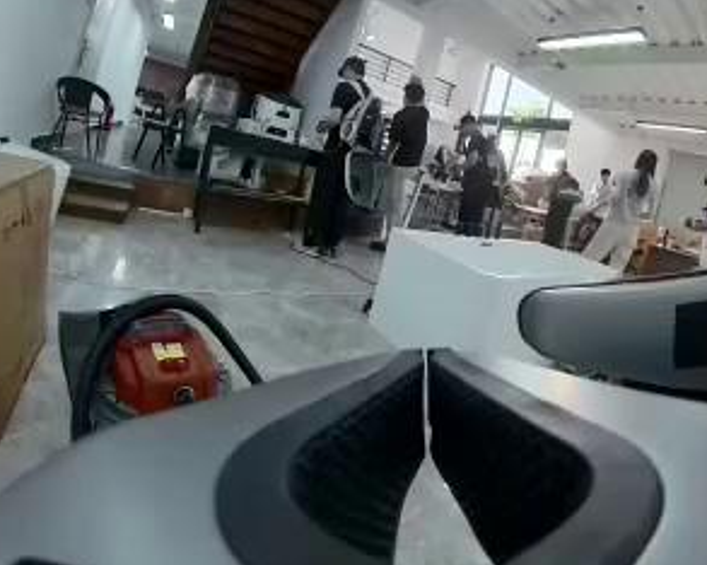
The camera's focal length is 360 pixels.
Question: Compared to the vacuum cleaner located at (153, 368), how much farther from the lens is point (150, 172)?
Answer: 240 cm.

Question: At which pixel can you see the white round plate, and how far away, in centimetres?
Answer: No white round plate in view, so I can't say.

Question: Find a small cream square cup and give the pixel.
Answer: I don't see a small cream square cup.

